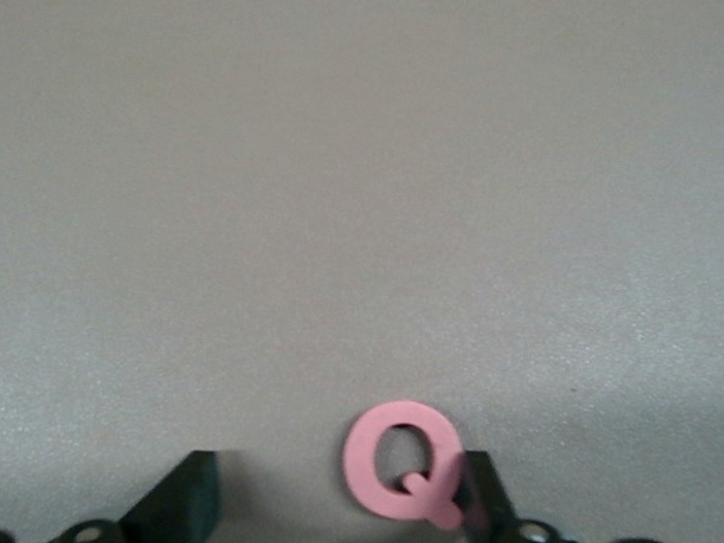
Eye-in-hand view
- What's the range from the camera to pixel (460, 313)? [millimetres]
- 166 mm
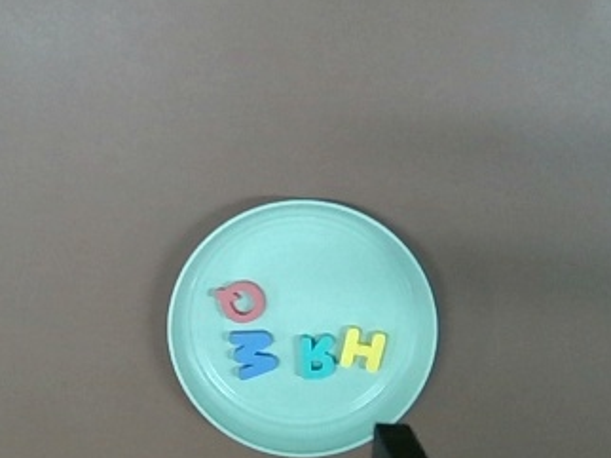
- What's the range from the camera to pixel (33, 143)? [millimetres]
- 543 mm
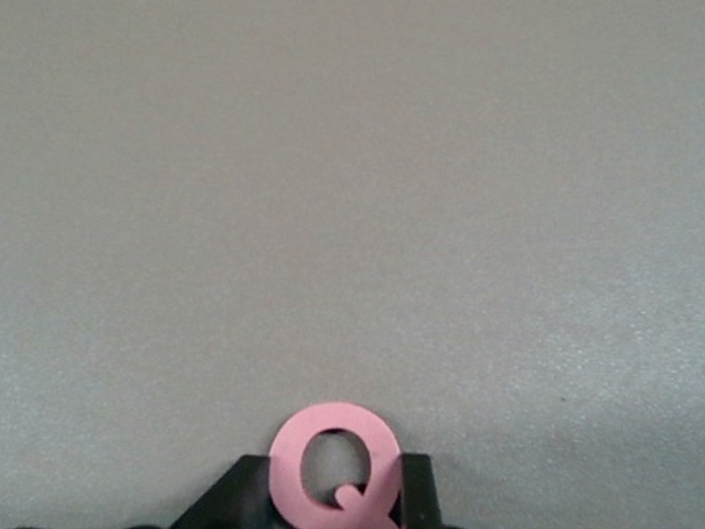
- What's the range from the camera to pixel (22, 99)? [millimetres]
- 184 mm
